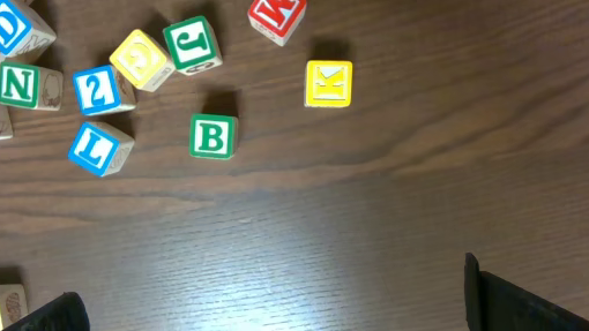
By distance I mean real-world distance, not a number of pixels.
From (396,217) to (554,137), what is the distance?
0.438 ft

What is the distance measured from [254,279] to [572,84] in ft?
0.939

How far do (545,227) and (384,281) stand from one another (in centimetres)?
13.4

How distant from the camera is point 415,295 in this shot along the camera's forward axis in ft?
1.022

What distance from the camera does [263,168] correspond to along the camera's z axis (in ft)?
0.971

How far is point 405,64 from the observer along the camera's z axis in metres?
0.291

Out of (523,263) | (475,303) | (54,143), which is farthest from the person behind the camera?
(523,263)

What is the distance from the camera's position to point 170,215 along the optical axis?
297mm

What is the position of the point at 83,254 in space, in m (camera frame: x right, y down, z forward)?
(-0.177, 0.075, 0.298)

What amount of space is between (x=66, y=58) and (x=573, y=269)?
0.436m

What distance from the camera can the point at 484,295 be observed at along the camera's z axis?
0.297 ft

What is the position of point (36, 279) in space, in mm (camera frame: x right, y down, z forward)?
(-221, 98, 299)

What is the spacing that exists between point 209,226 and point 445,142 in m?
0.197

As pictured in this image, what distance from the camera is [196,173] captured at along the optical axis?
0.294m

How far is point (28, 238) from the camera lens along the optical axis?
295mm

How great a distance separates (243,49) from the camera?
0.936ft

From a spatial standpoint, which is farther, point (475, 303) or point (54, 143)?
point (54, 143)

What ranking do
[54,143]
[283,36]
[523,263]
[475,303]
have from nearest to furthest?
[475,303] → [283,36] → [54,143] → [523,263]

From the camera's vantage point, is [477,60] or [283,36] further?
[477,60]

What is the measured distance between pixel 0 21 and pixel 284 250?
26.6 centimetres

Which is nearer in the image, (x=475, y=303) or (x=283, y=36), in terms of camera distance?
(x=475, y=303)

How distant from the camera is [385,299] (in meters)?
0.311

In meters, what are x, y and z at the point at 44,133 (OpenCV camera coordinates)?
(-0.201, -0.026, 0.286)
